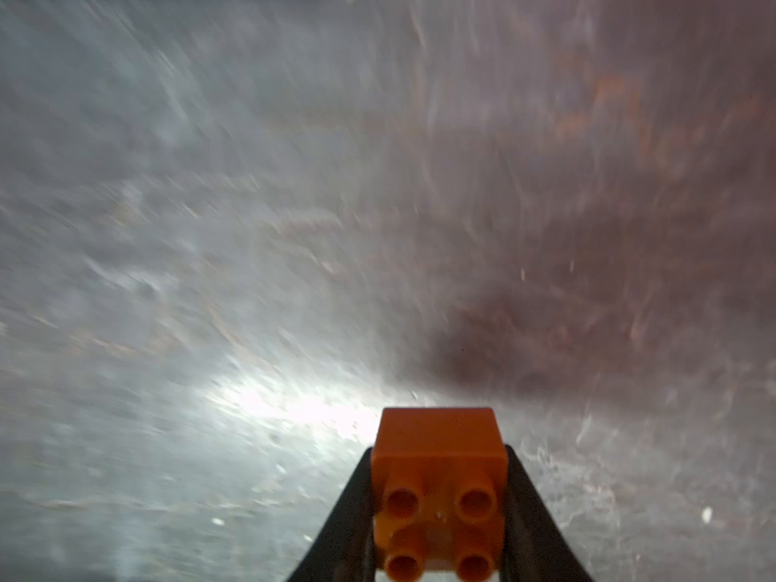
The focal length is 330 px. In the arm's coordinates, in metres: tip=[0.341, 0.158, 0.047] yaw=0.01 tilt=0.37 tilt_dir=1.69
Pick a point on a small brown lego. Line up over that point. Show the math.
Small brown lego: at (440, 484)
Going straight down, the gripper lands at: (427, 468)
Error right in the image ≈ 0.004 m
Error up in the image ≈ 0.010 m (measured in the arm's xy plane; from this camera angle, the point appears below the landing spot)
Image right, in the arm's axes = (cos(yaw), sin(yaw)) = (cos(0.01), sin(0.01)) = (1.000, 0.010)
Image up, in the arm's axes = (-sin(yaw), cos(yaw)) = (-0.010, 1.000)
Move = error right × image right + error up × image up = 0.004 × (1.000, 0.010) + 0.010 × (-0.010, 1.000) = (0.004, 0.010) m
Target = tip + move = (0.341, 0.158) + (0.004, 0.010) = (0.345, 0.168) m
Distance to move = √(0.004² + 0.010²) = 0.011 m
Lined up before moving (within 0.02 m)? 0.011 < 0.02, so yes
